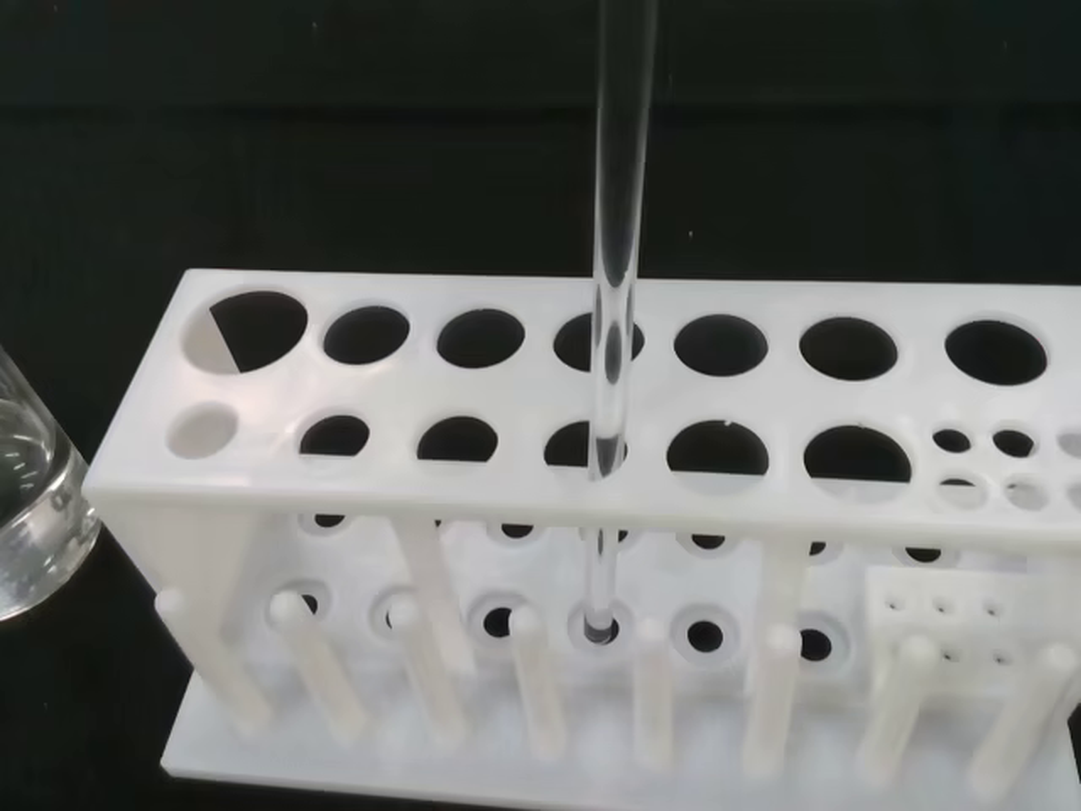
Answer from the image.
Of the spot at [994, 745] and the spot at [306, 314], the spot at [994, 745] is lower.
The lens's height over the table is twenty-seven centimetres.
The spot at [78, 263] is zero centimetres above the table.
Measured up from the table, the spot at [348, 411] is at nine centimetres.
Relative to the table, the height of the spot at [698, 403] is nine centimetres.
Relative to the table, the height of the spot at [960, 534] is nine centimetres.
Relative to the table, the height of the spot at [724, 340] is eight centimetres.
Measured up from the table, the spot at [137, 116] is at zero centimetres.
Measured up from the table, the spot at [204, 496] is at nine centimetres.
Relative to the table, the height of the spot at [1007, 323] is nine centimetres.
